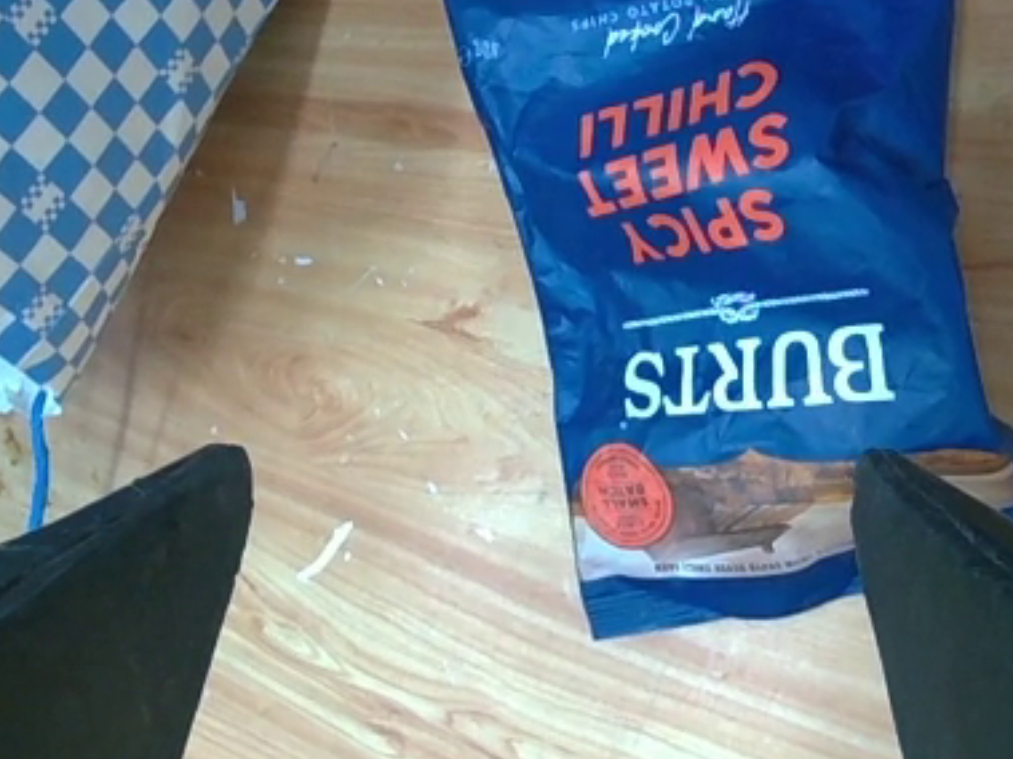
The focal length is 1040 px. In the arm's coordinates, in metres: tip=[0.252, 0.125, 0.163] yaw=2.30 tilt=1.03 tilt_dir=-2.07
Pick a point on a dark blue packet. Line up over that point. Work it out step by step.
Dark blue packet: at (709, 68)
Spot straight below the gripper: (799, 455)
Error right in the picture ≈ -0.017 m
Error up in the picture ≈ 0.094 m
Picture right, in the arm's axes = (cos(yaw), sin(yaw)) = (cos(2.30), sin(2.30)) = (-0.666, 0.746)
Picture up, in the arm's axes = (-sin(yaw), cos(yaw)) = (-0.746, -0.666)
Move = error right · picture right + error up · picture up = -0.017 · (-0.666, 0.746) + 0.094 · (-0.746, -0.666) = (-0.059, -0.075) m
Target = tip + move = (0.252, 0.125) + (-0.059, -0.075) = (0.193, 0.050) m
Length of the move = √((-0.059)² + (-0.075)²) = 0.095 m
Already lined up (within 0.02 m)? 0.095 ≥ 0.02, so no
